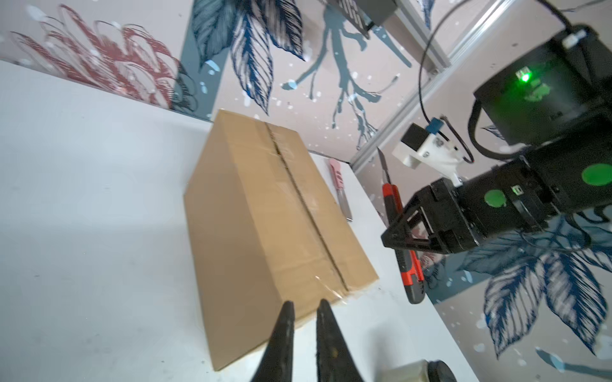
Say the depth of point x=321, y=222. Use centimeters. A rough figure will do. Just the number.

24

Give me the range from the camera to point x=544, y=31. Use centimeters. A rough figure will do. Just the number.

51

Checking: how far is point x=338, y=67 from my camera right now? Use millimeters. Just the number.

582

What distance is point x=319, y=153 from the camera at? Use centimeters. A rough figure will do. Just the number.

79

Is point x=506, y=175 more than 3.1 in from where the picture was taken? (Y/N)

Y

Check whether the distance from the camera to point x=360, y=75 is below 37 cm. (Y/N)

N

